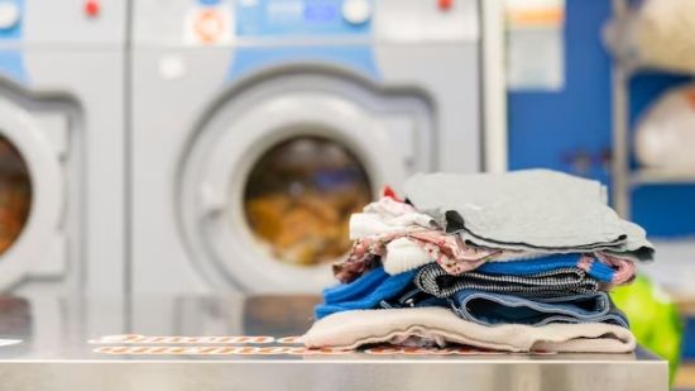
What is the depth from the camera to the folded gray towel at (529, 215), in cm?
151.2
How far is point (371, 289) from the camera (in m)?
1.593
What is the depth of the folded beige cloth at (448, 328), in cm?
140.3
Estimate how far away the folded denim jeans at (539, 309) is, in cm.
143.0
